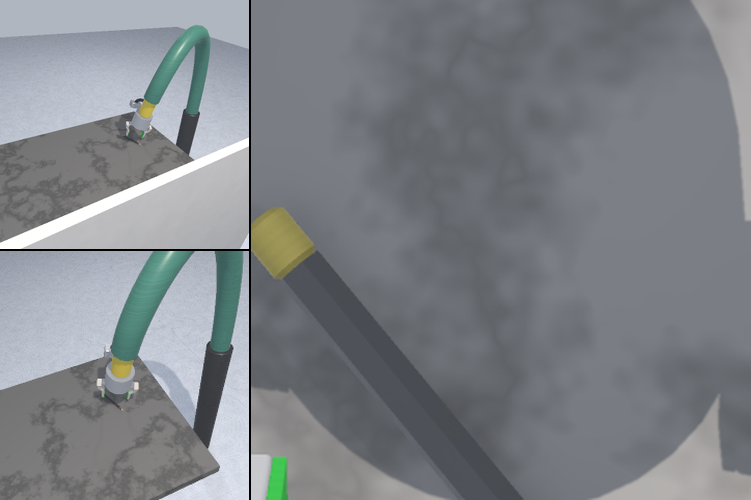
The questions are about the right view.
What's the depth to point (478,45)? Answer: 138 millimeters.
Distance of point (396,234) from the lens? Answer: 142 millimeters.
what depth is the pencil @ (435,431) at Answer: 137 millimeters.
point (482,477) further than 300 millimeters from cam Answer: No.
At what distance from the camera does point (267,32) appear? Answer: 139 millimeters.
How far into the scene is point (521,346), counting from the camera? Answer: 143 millimeters.
